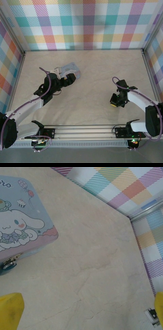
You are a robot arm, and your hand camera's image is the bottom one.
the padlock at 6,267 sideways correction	Left: 12.9cm.
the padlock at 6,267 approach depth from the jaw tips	10.8cm.
